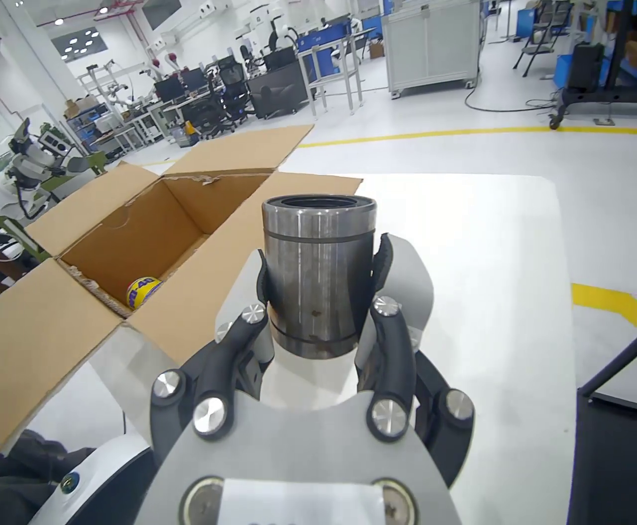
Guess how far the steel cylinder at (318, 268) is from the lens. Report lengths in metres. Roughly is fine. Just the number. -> 0.10
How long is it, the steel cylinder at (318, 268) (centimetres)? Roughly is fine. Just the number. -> 8
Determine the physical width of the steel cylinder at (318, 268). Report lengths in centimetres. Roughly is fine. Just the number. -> 5
